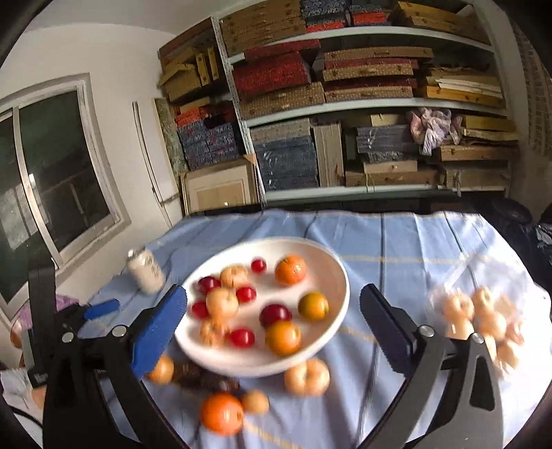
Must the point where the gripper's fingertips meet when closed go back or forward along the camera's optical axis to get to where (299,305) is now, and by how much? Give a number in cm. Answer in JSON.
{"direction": "forward", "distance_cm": 11.4}

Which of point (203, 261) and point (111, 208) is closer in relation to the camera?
point (203, 261)

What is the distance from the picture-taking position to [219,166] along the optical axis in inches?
55.83

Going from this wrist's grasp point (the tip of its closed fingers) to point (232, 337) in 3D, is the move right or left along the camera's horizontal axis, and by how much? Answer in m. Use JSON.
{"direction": "left", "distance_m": 0.049}

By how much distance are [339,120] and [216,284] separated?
1.258 metres

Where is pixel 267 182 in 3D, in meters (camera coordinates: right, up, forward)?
(-0.034, 0.311, 1.453)

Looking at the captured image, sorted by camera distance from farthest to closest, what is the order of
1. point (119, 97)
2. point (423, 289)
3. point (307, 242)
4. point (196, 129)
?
point (196, 129) > point (119, 97) > point (307, 242) > point (423, 289)

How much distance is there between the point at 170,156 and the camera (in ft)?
4.905

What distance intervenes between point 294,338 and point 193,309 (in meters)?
0.158

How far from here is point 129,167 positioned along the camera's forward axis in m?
1.193

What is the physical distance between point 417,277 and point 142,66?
2.060 m

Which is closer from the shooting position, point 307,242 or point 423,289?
point 423,289

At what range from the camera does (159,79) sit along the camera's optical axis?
1279 millimetres

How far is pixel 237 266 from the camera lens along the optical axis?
339 mm

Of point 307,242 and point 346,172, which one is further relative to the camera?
point 346,172

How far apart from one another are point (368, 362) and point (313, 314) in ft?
0.293

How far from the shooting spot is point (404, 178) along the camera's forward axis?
3.558 ft

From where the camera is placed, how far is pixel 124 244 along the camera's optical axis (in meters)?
1.152

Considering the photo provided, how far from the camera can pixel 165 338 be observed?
0.079 m

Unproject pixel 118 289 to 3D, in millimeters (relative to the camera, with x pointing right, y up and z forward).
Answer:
(-385, -156, 410)

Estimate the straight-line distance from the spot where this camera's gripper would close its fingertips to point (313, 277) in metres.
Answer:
0.204

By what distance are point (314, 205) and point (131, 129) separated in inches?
56.48

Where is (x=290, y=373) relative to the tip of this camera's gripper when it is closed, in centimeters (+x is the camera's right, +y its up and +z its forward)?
(1.6, -10.8, 4.3)

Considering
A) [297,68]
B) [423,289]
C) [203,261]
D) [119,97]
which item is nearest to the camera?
[423,289]

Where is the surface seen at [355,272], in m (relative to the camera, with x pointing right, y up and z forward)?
(0.133, -0.073, 0.317)

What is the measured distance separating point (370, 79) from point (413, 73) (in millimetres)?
322

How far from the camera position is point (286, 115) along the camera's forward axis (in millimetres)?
1160
